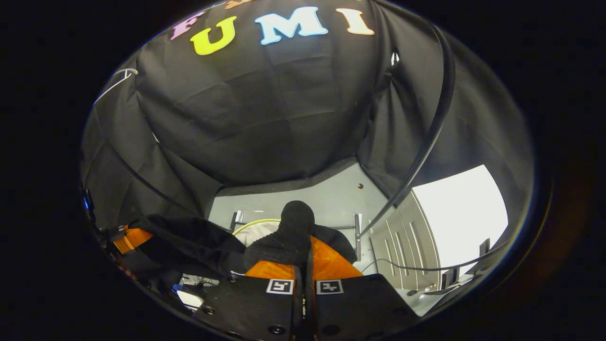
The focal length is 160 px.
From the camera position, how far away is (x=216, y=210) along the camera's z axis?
3.348ft

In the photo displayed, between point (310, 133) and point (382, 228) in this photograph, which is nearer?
point (382, 228)

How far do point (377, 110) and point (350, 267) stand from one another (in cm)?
95.2

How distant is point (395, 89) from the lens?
0.618 meters

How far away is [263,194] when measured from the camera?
105.7 centimetres

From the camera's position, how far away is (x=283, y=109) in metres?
0.705

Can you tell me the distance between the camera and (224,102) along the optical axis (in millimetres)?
627

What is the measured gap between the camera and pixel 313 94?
665mm

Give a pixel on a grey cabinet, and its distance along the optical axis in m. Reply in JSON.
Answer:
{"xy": [407, 237], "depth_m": 0.334}

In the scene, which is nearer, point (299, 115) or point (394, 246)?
point (394, 246)

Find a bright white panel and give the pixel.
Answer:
(459, 213)

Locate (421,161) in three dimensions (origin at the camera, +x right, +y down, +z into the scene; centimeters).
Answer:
(19.8, -2.4, 20.2)

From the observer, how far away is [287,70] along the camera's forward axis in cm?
56.2

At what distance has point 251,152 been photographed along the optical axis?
860 millimetres

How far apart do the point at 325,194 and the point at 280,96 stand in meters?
0.717

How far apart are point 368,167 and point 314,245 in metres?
1.004

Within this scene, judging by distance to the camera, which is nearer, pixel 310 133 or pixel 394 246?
pixel 394 246

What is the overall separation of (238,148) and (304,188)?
0.522m

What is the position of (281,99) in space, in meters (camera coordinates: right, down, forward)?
(-0.116, -0.423, 0.666)
